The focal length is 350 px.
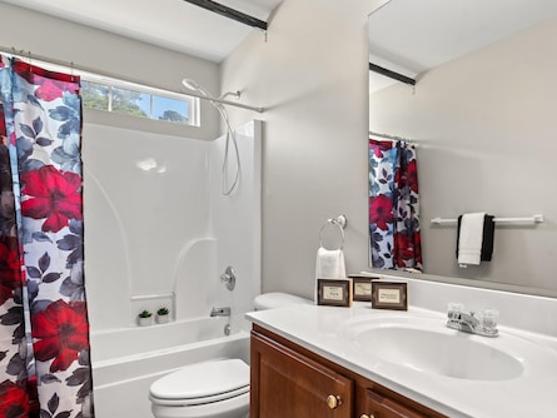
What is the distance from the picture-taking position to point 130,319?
2730 millimetres

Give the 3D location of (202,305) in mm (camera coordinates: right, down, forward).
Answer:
(-612, 805, 2922)

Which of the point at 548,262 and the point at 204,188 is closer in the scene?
the point at 548,262

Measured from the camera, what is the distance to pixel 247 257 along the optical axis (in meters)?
2.38

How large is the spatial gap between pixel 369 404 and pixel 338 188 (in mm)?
1129

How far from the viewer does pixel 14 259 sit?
1652 mm

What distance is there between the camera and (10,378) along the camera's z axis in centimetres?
162

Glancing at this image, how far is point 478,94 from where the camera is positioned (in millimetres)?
1134

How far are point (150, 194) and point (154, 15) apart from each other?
4.16ft

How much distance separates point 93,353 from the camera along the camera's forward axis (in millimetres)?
2492

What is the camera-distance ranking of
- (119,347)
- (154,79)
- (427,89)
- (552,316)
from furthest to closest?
1. (154,79)
2. (119,347)
3. (427,89)
4. (552,316)

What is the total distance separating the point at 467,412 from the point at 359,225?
1.08 metres

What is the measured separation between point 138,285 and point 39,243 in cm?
116

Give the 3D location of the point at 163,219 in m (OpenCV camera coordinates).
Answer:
(-0.91, 0.09, 2.96)

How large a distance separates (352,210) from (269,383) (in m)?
0.86

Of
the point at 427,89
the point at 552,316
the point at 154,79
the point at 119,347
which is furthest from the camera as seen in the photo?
the point at 154,79

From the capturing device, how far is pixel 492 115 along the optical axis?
1084 millimetres

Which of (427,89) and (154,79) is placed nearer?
(427,89)

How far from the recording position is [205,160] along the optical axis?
3143mm

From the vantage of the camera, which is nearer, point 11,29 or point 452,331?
point 452,331

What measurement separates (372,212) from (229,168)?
1.50 m

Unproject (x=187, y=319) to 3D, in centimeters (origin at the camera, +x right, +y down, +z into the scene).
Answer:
(-71, 89, 283)

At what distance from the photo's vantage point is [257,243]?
2.31 m
